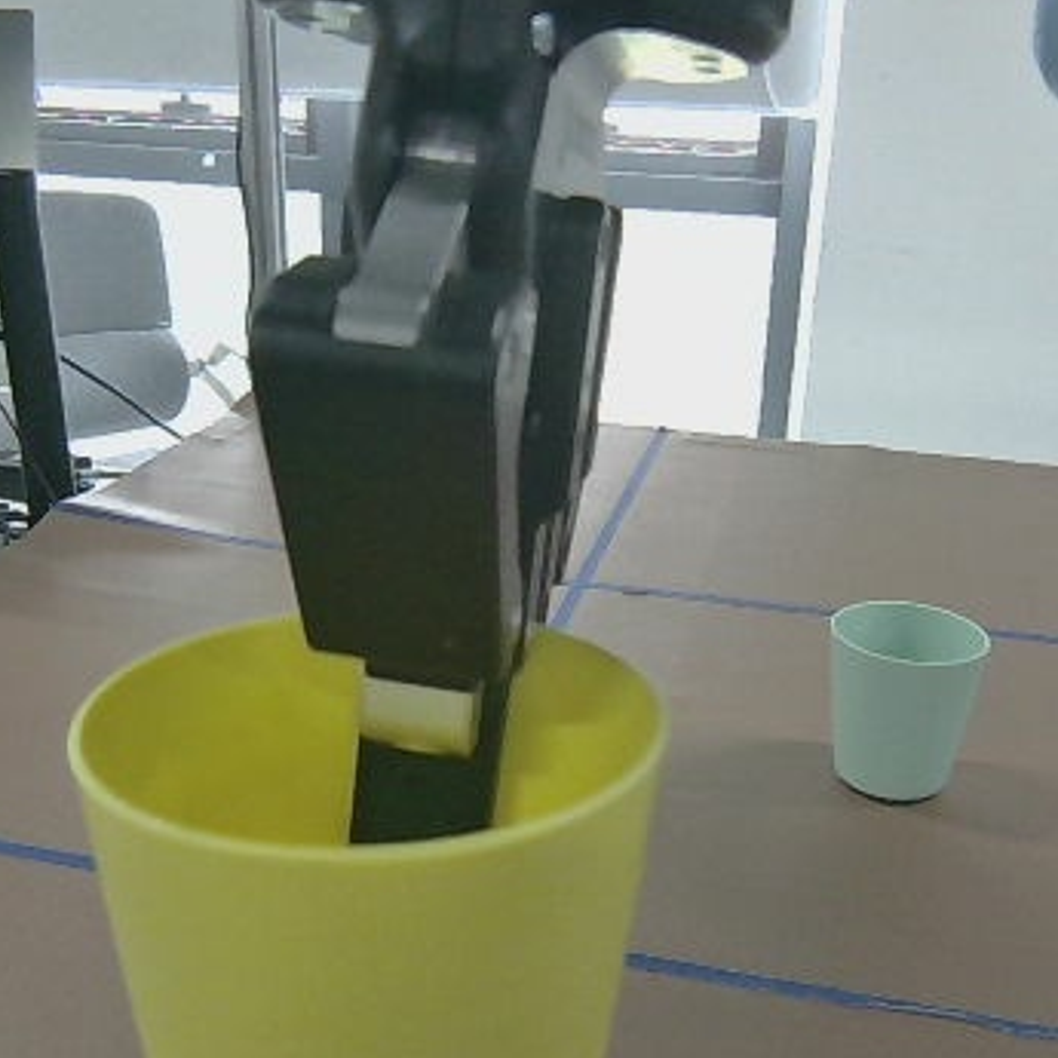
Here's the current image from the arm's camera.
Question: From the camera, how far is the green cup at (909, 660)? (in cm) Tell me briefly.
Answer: The distance from the camera to the green cup at (909, 660) is 69.1 centimetres.

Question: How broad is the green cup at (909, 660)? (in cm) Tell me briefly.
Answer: The breadth of the green cup at (909, 660) is about 6.8 centimetres.

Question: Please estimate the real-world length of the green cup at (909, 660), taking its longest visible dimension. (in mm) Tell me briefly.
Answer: At its longest, the green cup at (909, 660) measures roughly 105 millimetres.

